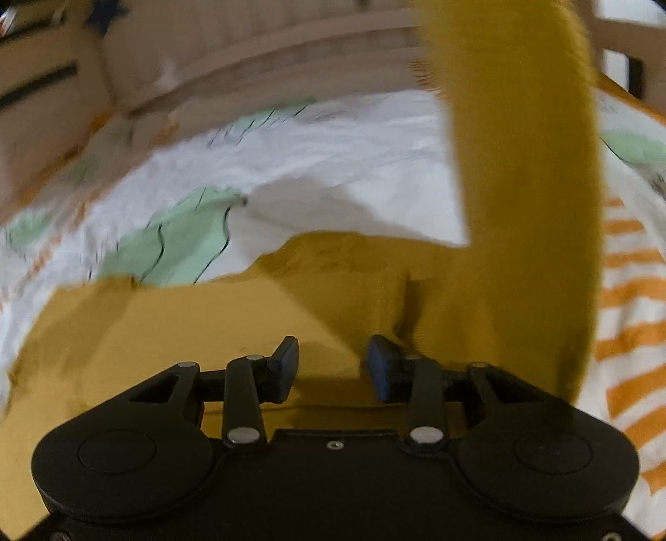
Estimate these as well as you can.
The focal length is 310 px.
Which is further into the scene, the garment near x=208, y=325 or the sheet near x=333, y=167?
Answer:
The sheet is farther.
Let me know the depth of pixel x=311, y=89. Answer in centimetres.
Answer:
Close to 72.9 cm.
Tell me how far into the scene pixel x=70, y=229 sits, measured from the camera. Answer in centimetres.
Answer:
The depth is 47.9 cm.
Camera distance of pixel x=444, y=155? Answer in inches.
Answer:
That's 11.1 in.
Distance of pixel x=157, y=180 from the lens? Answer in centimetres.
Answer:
Looks like 51.2 cm.
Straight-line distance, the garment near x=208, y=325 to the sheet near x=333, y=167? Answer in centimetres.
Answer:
Somewhere around 21.1 cm.
